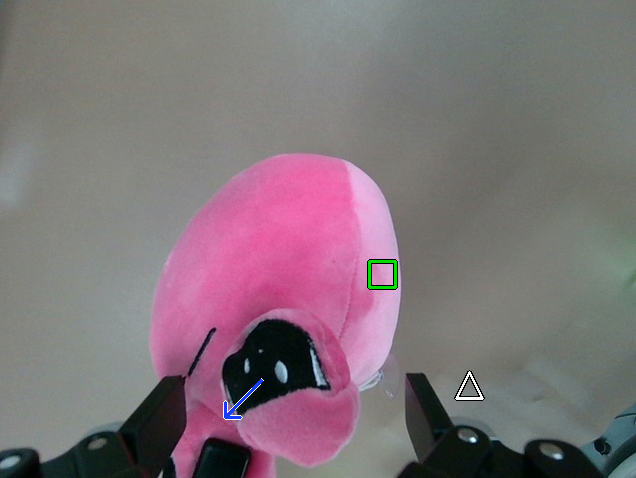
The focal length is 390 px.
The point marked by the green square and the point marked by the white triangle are 0.63 meters apart.
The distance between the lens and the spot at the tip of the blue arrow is 0.17 meters.
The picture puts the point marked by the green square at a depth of 0.19 meters.
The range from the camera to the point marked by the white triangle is 0.72 meters.
